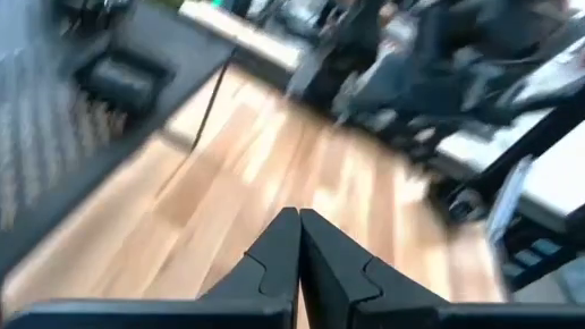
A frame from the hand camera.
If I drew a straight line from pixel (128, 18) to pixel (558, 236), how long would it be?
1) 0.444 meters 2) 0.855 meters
2

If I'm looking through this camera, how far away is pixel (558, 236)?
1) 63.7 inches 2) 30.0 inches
2

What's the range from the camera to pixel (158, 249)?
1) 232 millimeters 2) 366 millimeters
2

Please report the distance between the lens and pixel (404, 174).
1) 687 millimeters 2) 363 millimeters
1

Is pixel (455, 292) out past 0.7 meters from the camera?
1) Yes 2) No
2

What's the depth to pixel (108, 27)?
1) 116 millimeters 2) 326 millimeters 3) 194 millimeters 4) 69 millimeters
2

